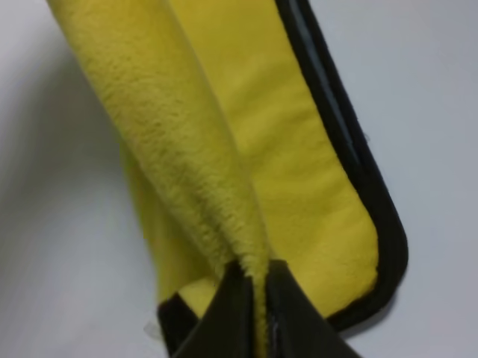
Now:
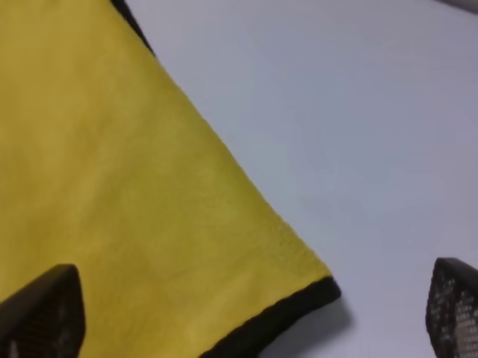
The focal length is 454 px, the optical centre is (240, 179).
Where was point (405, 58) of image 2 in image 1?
out of view
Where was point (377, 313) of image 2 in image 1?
[466, 309]
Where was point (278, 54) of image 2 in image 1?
[445, 55]
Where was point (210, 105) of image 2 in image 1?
[370, 80]
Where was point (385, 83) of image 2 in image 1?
out of view
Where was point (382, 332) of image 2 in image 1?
[466, 325]
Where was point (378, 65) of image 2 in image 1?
out of view
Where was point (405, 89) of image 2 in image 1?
out of view
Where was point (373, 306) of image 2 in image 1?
[465, 301]
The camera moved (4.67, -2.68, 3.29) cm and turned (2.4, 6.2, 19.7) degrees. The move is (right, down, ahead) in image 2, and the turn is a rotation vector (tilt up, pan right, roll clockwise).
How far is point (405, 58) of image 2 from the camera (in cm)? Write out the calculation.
Match in image 1: out of view, so can't triangulate
Depth ≈ 30.2 cm
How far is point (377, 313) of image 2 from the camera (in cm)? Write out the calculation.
Match in image 1: (466, 309)
Lens distortion: small
Corrected for the turn = (466, 309) rotated by (-2.4, -6.2, -19.7) degrees = (442, 250)
Shift in x = 442 − 377 = 65 px
Pixels from centre = 442 − 240 = 202 px
Depth = (focal length × move right − pixels from centre × move ahead) / shift = (454 × 4.67 − 202 × 3.29) / 65 = (2120.18 − 664.58) / 65 = 1455.6 / 65 = 22.4 cm
